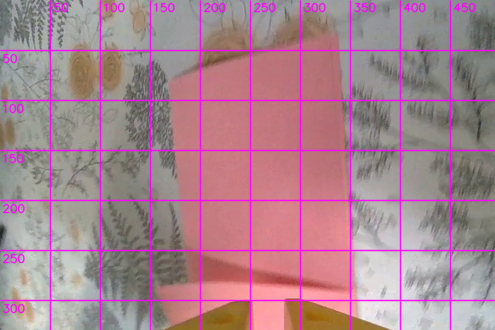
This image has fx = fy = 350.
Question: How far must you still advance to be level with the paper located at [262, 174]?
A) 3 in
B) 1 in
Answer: A) 3 in

